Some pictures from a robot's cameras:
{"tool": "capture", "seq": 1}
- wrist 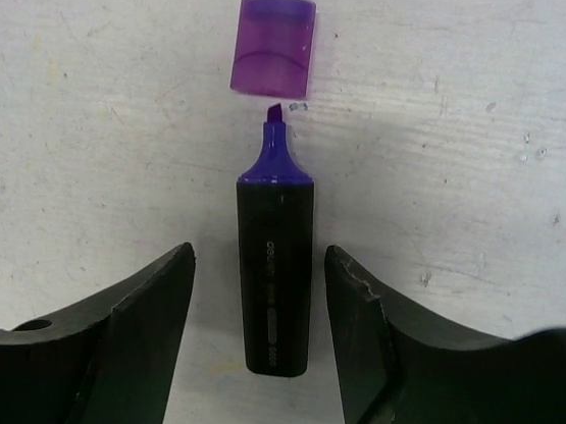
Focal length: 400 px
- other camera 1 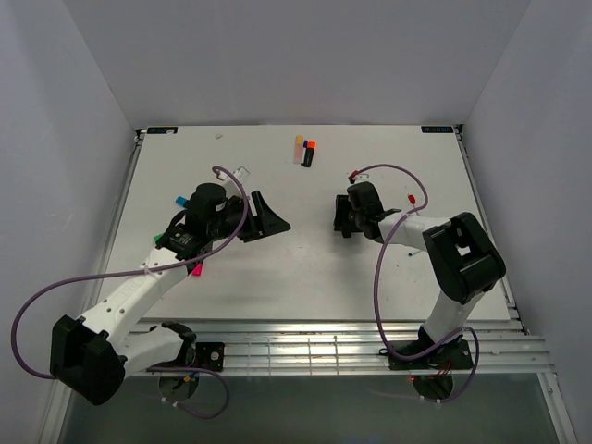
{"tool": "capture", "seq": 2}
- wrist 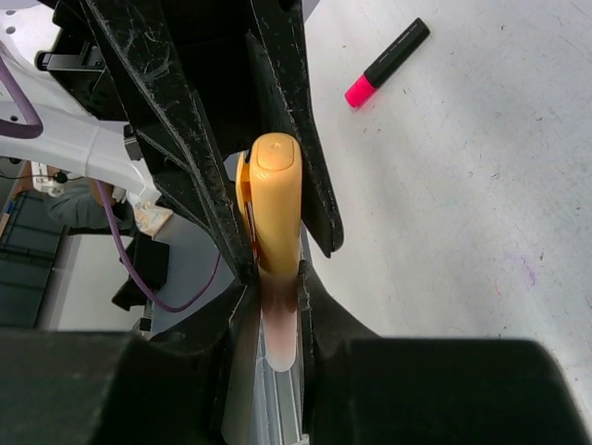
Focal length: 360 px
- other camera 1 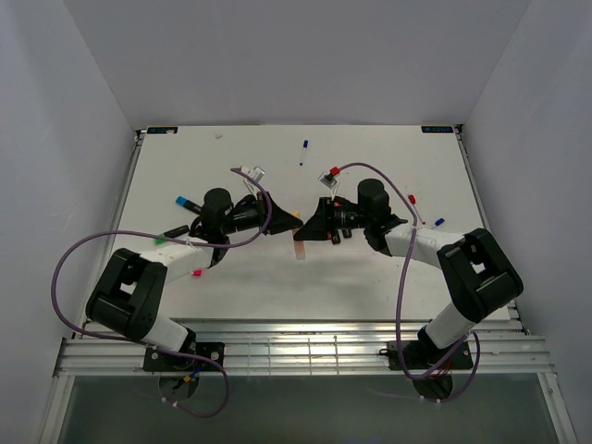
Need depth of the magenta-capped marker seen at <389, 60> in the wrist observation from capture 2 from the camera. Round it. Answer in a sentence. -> It's roughly 37 centimeters from the lens.
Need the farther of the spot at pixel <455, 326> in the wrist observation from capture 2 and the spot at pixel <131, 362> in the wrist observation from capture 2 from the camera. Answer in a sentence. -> I'd go with the spot at pixel <455, 326> in the wrist observation from capture 2.
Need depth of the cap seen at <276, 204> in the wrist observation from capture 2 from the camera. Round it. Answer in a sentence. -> I'd say 10 centimeters.
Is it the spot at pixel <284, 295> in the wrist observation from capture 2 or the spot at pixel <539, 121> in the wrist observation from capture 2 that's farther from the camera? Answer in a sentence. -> The spot at pixel <539, 121> in the wrist observation from capture 2 is more distant.
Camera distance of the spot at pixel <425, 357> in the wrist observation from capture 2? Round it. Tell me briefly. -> Somewhere near 3 centimeters.
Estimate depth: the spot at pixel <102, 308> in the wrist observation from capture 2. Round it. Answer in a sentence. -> It's roughly 230 centimeters from the lens.
